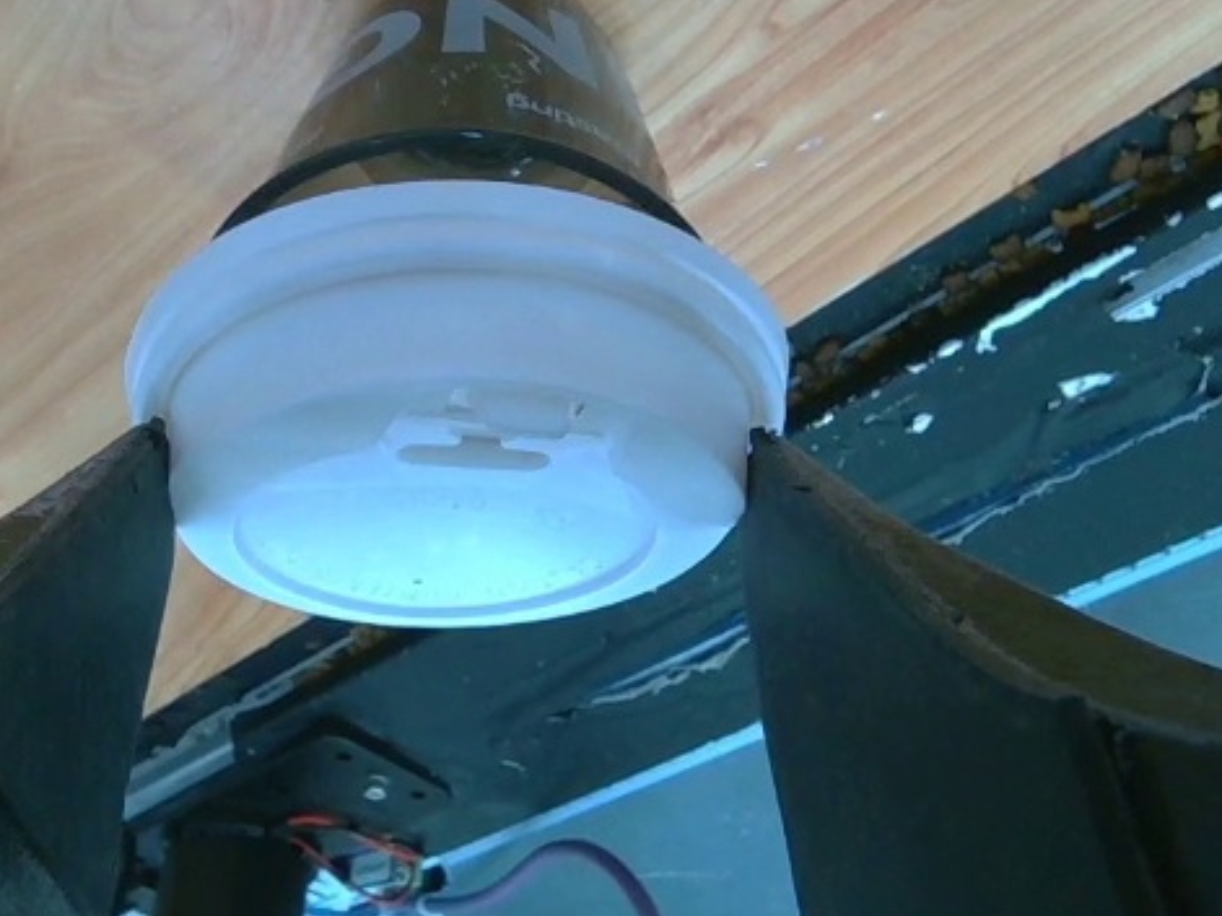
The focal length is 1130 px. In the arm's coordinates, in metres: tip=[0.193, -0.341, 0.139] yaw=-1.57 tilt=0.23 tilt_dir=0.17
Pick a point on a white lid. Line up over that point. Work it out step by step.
White lid: at (455, 369)
Where the gripper would land: (461, 448)
Error right in the picture ~ -0.001 m
Error up in the picture ~ 0.027 m
Picture right, in the arm's axes = (cos(yaw), sin(yaw)) = (cos(-1.57), sin(-1.57)) = (0.001, -1.000)
Picture up, in the arm's axes = (-sin(yaw), cos(yaw)) = (1.000, 0.001)
Move = error right * picture right + error up * picture up = -0.001 * (0.001, -1.000) + 0.027 * (1.000, 0.001) = (0.027, 0.001) m
New position = tip + move = (0.193, -0.341) + (0.027, 0.001) = (0.220, -0.340) m
Distance to move = sqrt(0.027**2 + 0.001**2) = 0.027 m
Already lined up (within 0.02 m)? 0.027 >= 0.02, so no
